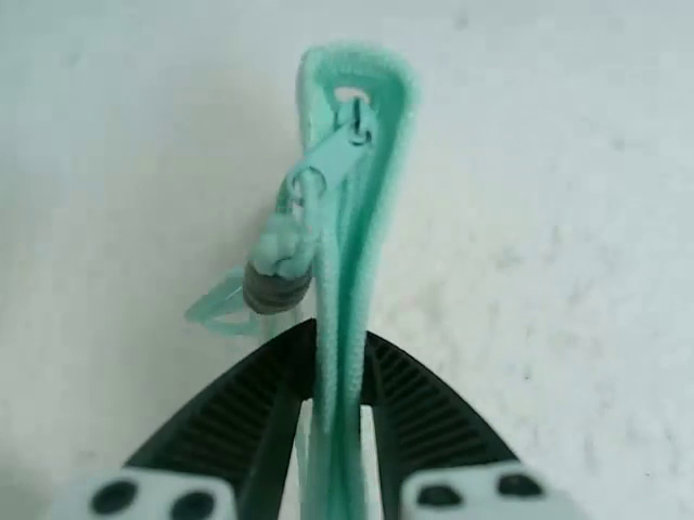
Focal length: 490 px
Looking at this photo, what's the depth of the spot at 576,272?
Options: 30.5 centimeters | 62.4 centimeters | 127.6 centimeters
30.5 centimeters
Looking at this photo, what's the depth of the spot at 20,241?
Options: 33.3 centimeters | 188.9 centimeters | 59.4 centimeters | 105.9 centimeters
33.3 centimeters
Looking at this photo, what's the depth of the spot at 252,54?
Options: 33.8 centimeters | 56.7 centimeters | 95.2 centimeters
33.8 centimeters
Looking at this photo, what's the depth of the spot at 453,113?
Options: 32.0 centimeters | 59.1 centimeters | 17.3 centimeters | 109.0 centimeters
32.0 centimeters
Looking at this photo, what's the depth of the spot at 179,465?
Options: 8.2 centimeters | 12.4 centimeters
8.2 centimeters
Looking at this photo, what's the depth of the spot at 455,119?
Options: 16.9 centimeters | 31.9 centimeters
31.9 centimeters
